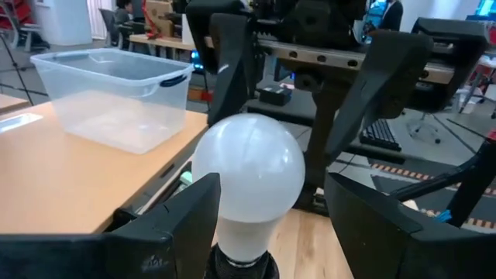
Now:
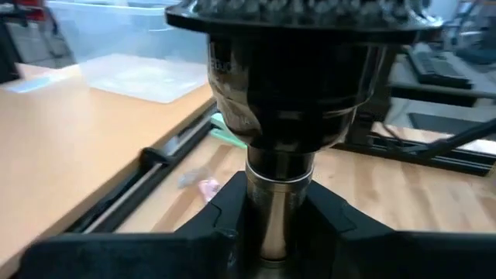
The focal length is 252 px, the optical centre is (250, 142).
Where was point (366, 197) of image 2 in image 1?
[304, 255]
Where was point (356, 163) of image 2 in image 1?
[301, 221]
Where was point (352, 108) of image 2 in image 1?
moved
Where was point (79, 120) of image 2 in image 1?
[55, 171]
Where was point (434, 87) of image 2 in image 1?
[373, 146]
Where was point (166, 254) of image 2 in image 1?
on the gripper
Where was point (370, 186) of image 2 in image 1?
[310, 244]
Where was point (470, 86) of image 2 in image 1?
[400, 149]
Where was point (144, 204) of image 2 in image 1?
hidden
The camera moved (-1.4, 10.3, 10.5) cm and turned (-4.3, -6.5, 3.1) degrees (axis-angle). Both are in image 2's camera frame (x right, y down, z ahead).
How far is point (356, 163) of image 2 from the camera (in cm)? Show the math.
Match in image 1: (301, 221)
Lens distortion: small
With the camera's turn undone = (301, 221) rotated by (4.3, 6.5, -3.1) degrees = (334, 199)
Disparity in y = 199 - 163 = 36 px
Pixels from centre = 199 - 142 = 57 px
Depth = (focal length × move down - pixels from centre × move ahead) / disparity = (252 × 10.3 - 57 × 10.5) / 36 = (2595.6 - 598.5) / 36 = 1997.1 / 36 = 55.5 cm
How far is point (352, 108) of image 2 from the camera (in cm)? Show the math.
Match in image 1: it moved, so can't triangulate
Depth by eye ≈ 6.7 cm
